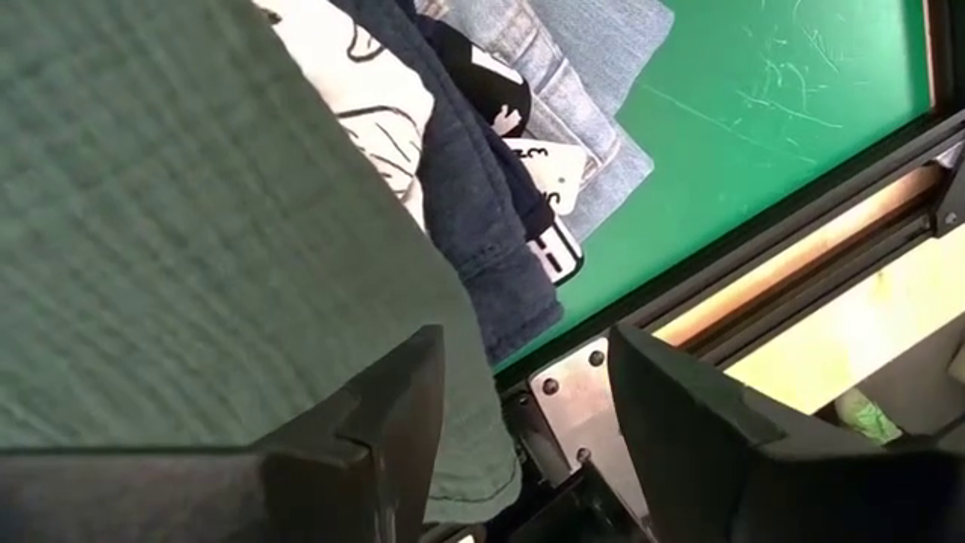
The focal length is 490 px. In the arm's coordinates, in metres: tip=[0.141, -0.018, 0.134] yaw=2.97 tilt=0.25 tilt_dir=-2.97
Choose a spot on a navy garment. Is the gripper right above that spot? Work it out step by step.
Navy garment: at (483, 198)
Where the gripper would land: (465, 275)
Offset right in the image ≈ 0.005 m
Offset up in the image ≈ 0.027 m
Image right, in the arm's axes = (cos(yaw), sin(yaw)) = (cos(2.97), sin(2.97)) = (-0.985, 0.171)
Image up, in the arm's axes = (-sin(yaw), cos(yaw)) = (-0.171, -0.985)
Move = offset right * image right + offset up * image up = 0.005 * (-0.985, 0.171) + 0.027 * (-0.171, -0.985) = (-0.010, -0.026) m
New position = tip + move = (0.141, -0.018) + (-0.010, -0.026) = (0.131, -0.044) m
Distance to move = sqrt((-0.010)^2 + (-0.026)^2) = 0.028 m
Lined up (within 0.02 m)? 0.028 >= 0.02, so no
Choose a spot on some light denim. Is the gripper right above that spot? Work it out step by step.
Light denim: at (581, 68)
Where the gripper would land: (465, 275)
Offset right in the image ≈ 0.058 m
Offset up in the image ≈ 0.074 m
Image right, in the arm's axes = (cos(yaw), sin(yaw)) = (cos(2.97), sin(2.97)) = (-0.985, 0.171)
Image up, in the arm's axes = (-sin(yaw), cos(yaw)) = (-0.171, -0.985)
Move = offset right * image right + offset up * image up = 0.058 * (-0.985, 0.171) + 0.074 * (-0.171, -0.985) = (-0.070, -0.063) m
New position = tip + move = (0.141, -0.018) + (-0.070, -0.063) = (0.071, -0.081) m
Distance to move = sqrt((-0.070)^2 + (-0.063)^2) = 0.094 m
Lined up (within 0.02 m)? 0.094 >= 0.02, so no
